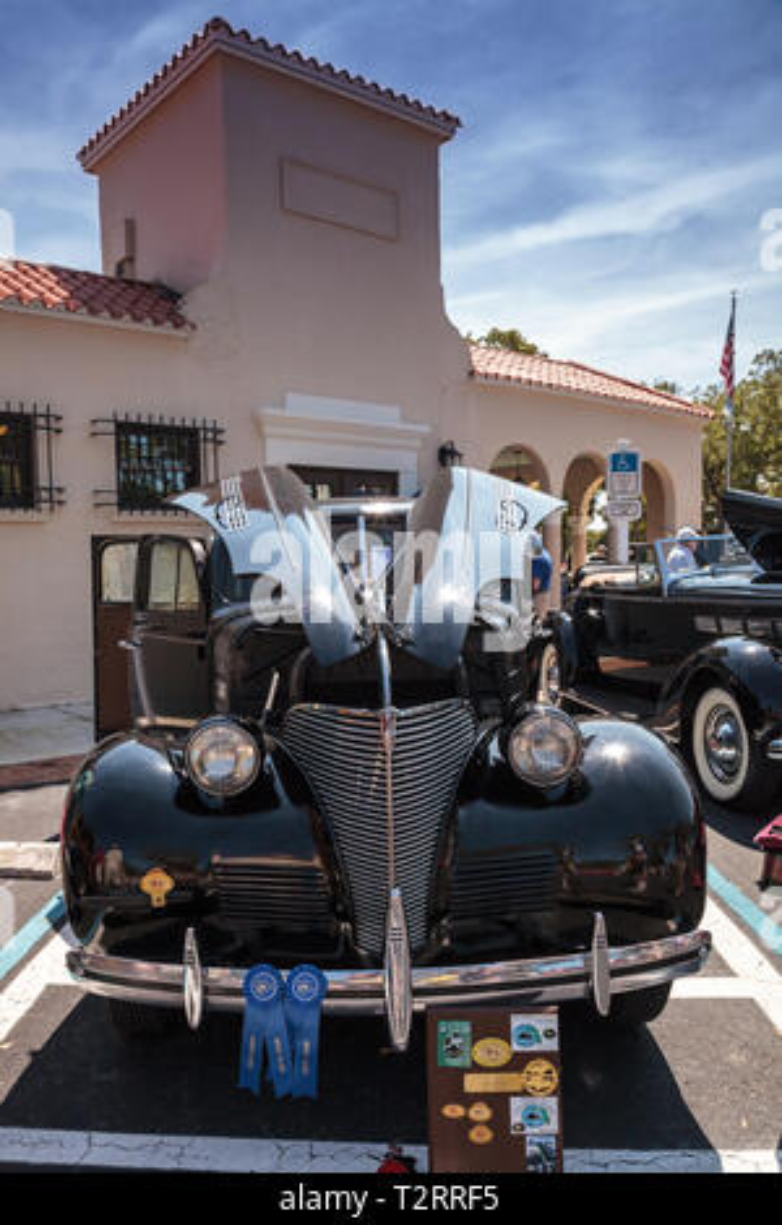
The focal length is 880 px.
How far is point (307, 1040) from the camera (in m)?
2.209
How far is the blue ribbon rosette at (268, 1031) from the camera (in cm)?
221.3
